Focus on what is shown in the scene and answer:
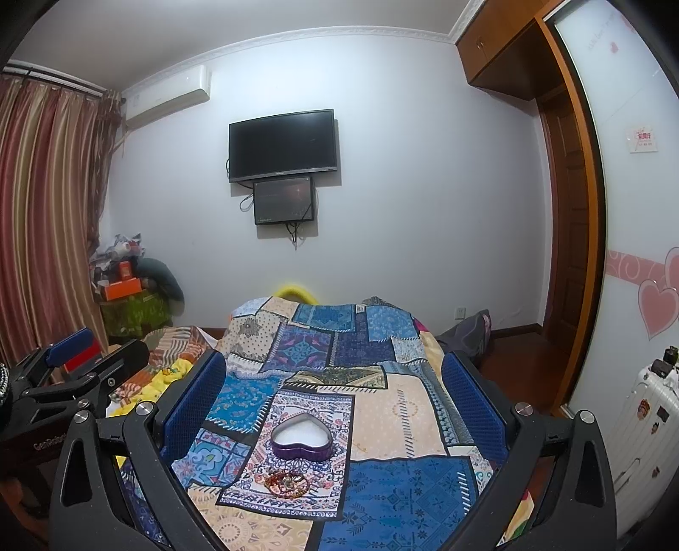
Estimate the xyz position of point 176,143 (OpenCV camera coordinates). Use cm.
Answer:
(-121.3, -108.3, 160.3)

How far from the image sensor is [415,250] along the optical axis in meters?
1.700

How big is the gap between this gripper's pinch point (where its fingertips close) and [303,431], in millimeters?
353

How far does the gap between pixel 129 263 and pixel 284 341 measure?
1322 millimetres

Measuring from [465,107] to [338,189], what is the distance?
119.8cm

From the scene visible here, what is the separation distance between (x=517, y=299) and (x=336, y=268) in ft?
4.945

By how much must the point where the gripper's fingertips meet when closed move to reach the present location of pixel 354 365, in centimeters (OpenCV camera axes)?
(7.1, 21.9, 62.4)

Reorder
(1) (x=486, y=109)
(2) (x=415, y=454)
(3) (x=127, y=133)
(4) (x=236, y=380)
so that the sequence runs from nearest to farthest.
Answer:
(2) (x=415, y=454) < (4) (x=236, y=380) < (1) (x=486, y=109) < (3) (x=127, y=133)

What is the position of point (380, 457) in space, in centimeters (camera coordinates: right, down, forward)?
(8.0, 28.5, 34.8)

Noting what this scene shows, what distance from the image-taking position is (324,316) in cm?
109.3

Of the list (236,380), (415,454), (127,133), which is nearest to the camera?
(415,454)

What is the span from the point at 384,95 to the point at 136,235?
224.3cm

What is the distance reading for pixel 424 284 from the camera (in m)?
1.749

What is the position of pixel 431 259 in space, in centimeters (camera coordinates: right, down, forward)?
(69.4, -14.4, 170.9)

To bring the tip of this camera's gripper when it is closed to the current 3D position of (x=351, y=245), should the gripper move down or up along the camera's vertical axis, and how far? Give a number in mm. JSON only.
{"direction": "up", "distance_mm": 266}

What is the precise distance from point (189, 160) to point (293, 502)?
2.094 meters

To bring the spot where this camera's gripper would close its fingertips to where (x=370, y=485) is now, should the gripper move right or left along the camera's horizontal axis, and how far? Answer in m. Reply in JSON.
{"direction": "right", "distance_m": 0.053}

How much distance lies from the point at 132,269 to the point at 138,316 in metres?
0.323

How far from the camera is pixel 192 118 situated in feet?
5.104

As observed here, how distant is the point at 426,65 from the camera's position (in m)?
1.388

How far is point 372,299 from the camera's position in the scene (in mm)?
1136

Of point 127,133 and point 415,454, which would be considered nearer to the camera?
point 415,454

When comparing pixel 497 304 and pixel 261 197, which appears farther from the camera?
pixel 497 304

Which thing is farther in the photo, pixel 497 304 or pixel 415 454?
pixel 497 304

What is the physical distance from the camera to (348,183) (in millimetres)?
1625

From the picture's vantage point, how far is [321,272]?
1.761 metres

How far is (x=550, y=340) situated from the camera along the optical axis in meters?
1.538
